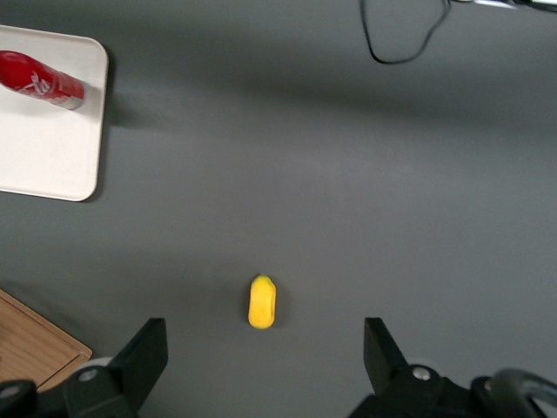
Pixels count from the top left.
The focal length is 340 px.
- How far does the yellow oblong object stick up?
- 5.2 cm
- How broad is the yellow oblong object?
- 4.0 cm
